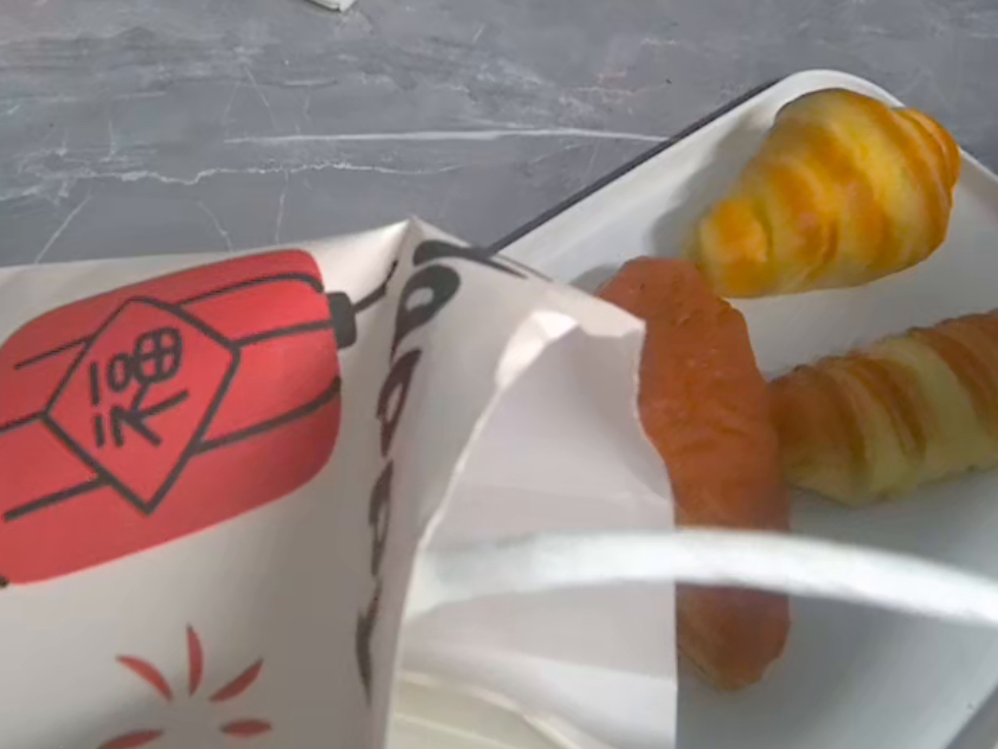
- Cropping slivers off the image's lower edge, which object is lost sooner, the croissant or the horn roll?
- the horn roll
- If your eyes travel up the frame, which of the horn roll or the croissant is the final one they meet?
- the croissant
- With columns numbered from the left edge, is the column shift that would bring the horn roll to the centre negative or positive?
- negative
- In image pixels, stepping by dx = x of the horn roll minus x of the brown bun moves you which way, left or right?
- right
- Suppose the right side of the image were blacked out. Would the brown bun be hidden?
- yes
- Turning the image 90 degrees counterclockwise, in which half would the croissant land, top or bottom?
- top
